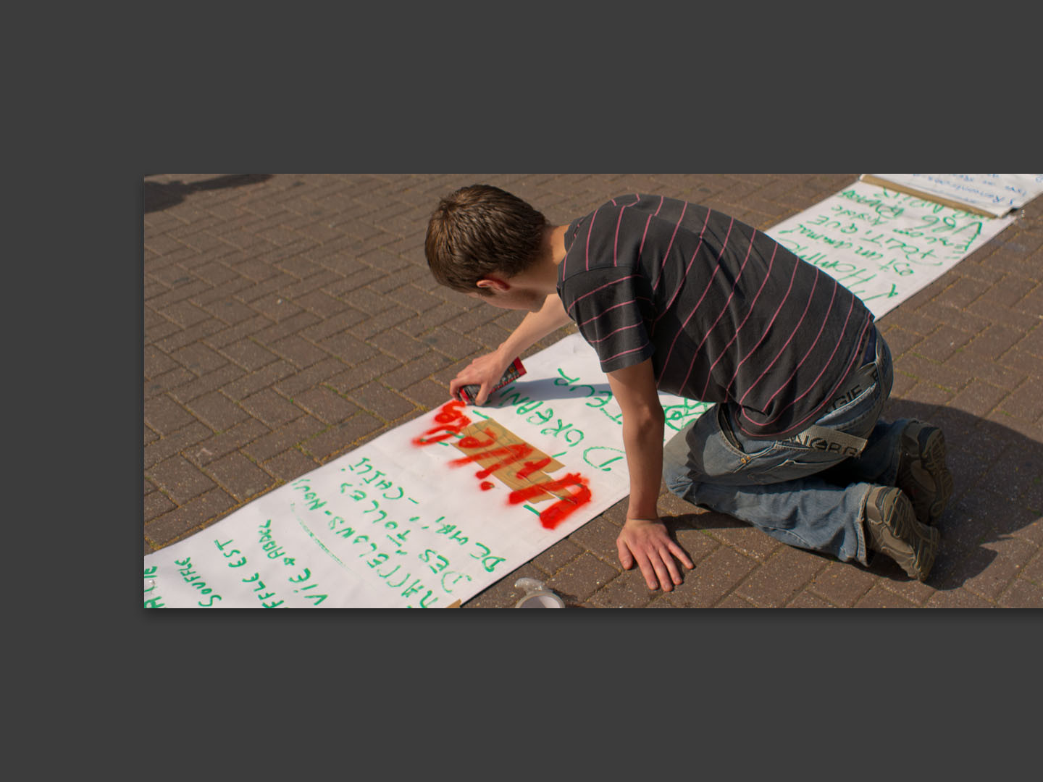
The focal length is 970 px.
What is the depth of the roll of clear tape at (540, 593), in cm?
276.0
